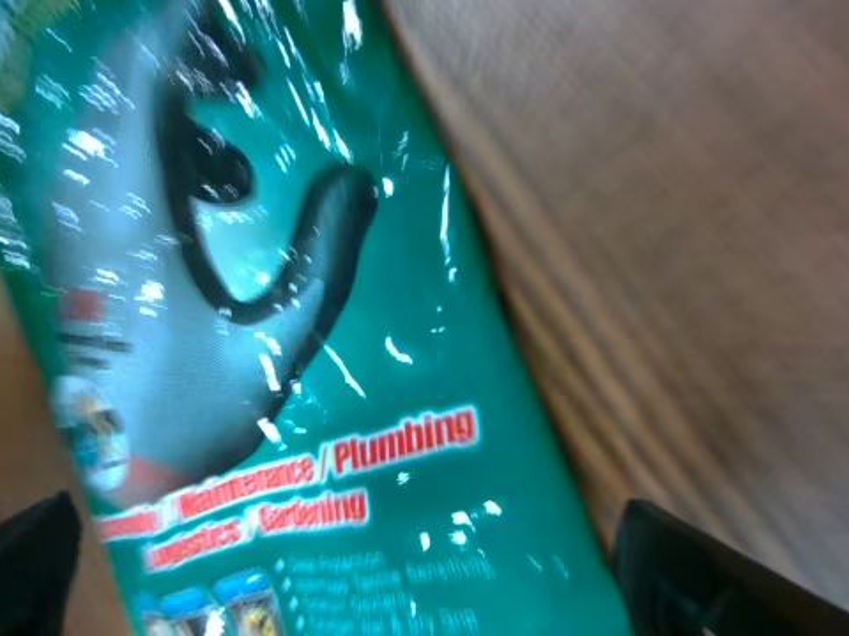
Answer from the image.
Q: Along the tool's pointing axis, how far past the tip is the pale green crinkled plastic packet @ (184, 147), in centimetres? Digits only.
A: 5.0
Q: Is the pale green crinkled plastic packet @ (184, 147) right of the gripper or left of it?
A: left
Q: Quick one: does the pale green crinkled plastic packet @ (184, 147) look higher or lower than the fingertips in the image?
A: higher
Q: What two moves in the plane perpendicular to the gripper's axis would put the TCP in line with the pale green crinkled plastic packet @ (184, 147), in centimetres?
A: left by 3.4, up by 5.4
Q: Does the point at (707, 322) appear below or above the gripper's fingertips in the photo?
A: above
